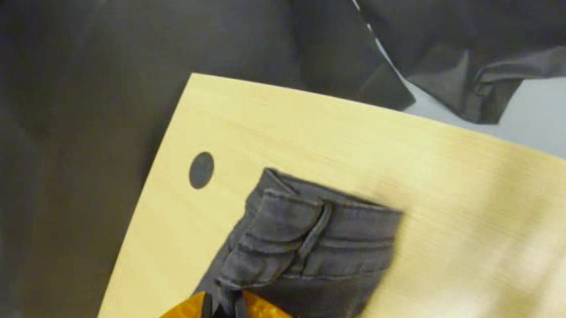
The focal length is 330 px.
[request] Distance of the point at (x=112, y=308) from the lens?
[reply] about 49.9 cm
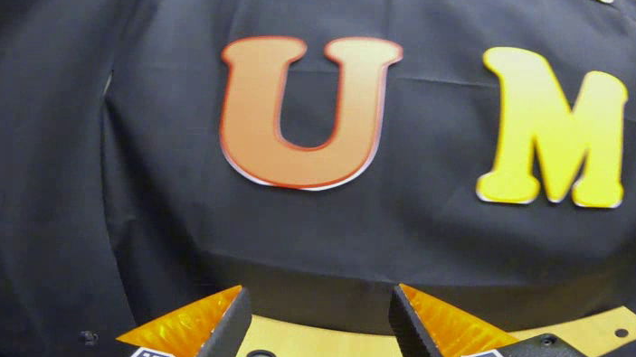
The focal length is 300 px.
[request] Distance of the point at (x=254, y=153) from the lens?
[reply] about 50.6 cm
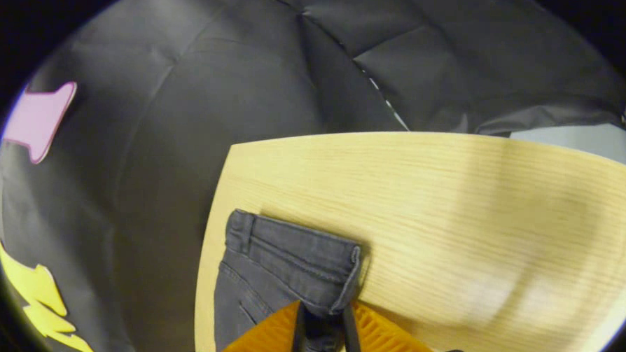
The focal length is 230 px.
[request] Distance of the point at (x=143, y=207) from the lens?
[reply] about 32.0 cm
